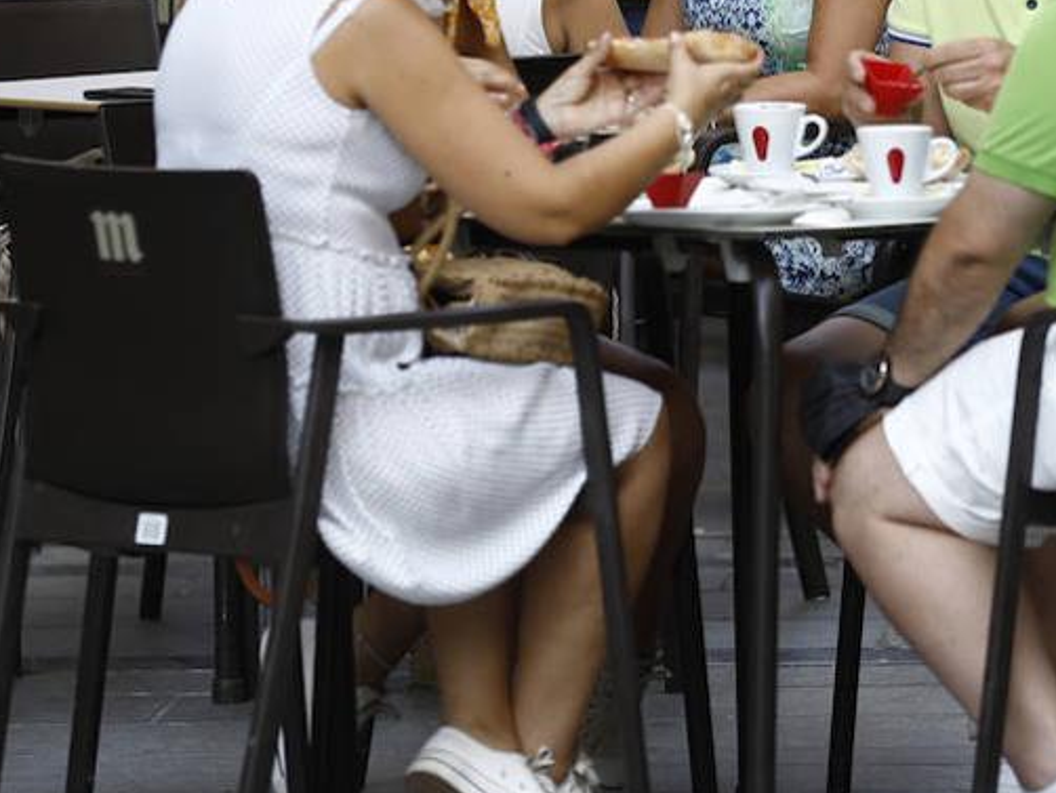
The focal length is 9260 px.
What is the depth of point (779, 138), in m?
10.52
